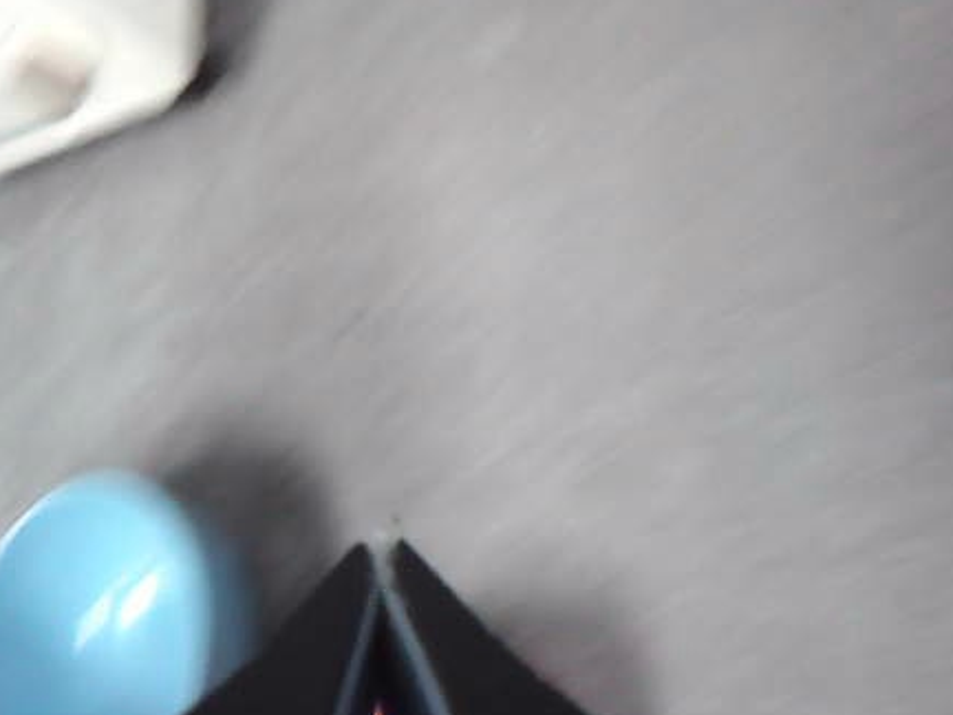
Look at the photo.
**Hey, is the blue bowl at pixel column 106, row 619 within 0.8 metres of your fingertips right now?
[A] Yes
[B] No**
A

